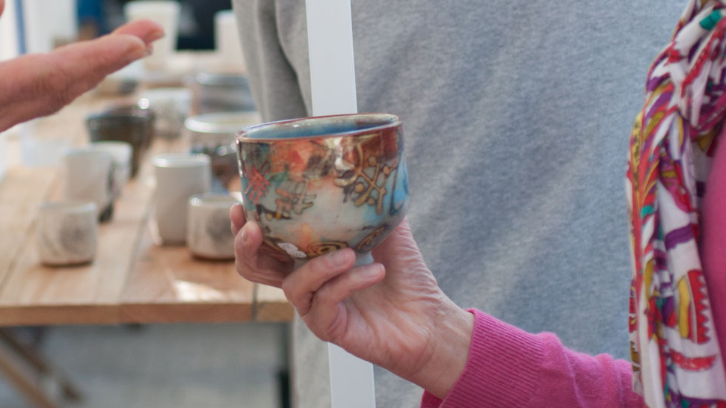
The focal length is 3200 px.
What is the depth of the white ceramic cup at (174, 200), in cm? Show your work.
Endpoints: (181, 153), (183, 244)
True span ~ 10.0 cm
Span in the image = sqrt((183 - 181)**2 + (244 - 153)**2) = 91 px
Depth = focal length * true span / span in the image = 3200 * 10.0 / 91 = 351.6 cm
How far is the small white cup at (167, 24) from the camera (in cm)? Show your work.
Endpoints: (151, 0), (152, 69)
True span ~ 11.9 cm
Span in the image = sqrt((152 - 151)**2 + (69 - 0)**2) = 69 px
Depth = focal length * true span / span in the image = 3200 * 11.9 / 69 = 551.9 cm
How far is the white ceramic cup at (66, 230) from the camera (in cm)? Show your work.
Endpoints: (66, 201), (66, 265)
True span ~ 6.7 cm
Span in the image = 265 - 201 = 64 px
Depth = focal length * true span / span in the image = 3200 * 6.7 / 64 = 335.0 cm
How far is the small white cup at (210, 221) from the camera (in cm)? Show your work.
Endpoints: (212, 193), (212, 259)
True span ~ 7.0 cm
Span in the image = 259 - 193 = 66 px
Depth = focal length * true span / span in the image = 3200 * 7.0 / 66 = 339.4 cm
